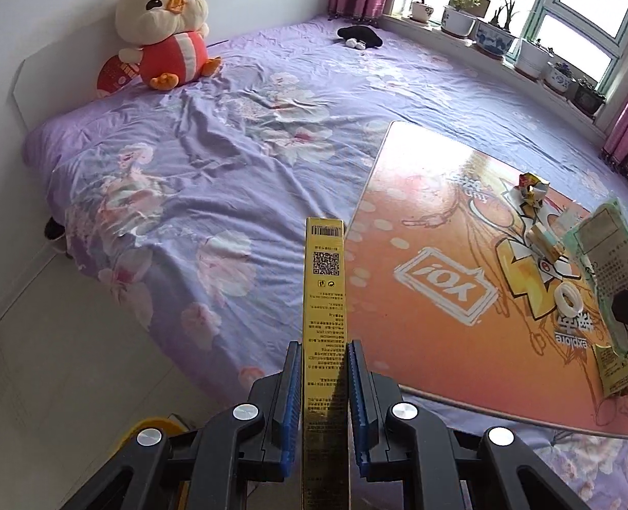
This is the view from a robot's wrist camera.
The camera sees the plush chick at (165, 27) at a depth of 69.5 cm.
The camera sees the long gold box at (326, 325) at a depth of 11.8 cm.
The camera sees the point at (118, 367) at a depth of 82.4 cm.
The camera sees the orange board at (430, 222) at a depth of 29.6 cm.
